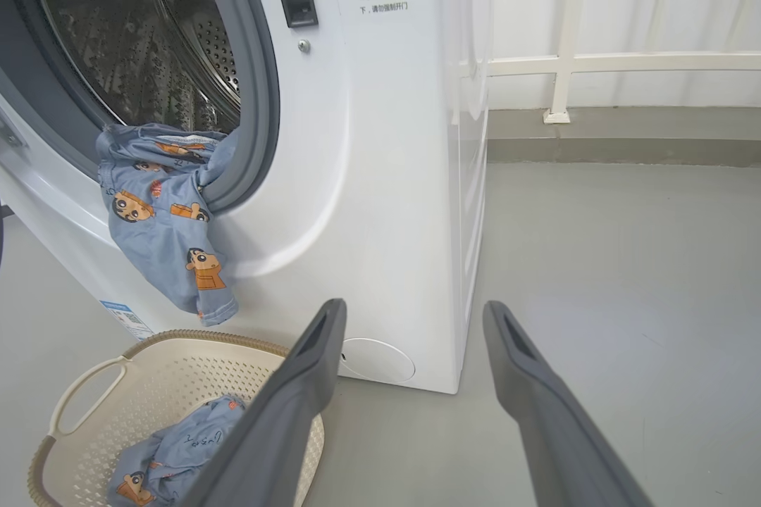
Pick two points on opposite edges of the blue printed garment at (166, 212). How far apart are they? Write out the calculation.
True size ≈ 19.0 cm
Opposite edges: (166, 126), (167, 296)
Size in pixels = √((167 − 166)² + (296 − 126)²) = 170 px
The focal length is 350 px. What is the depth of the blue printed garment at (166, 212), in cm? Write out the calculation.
Depth = focal length × true size / size in pixels = 350 × 19.0 / 170 = 39.1 cm
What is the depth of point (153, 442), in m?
0.437
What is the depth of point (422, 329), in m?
0.378
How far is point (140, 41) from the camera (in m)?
0.444
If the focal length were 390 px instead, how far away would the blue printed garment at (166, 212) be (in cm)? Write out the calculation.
Depth = focal length × true size / size in pixels = 390 × 19.0 / 170 = 43.6 cm
